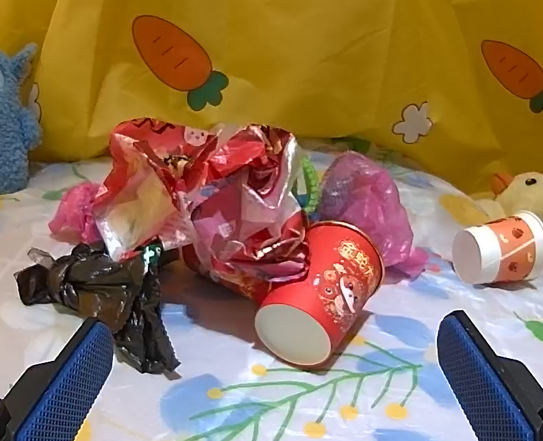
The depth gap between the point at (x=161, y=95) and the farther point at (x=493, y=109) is 84 mm.
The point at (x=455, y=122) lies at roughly 606 mm from the camera.
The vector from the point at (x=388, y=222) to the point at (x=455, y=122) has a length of 365 mm.
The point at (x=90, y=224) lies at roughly 344 mm from the camera.
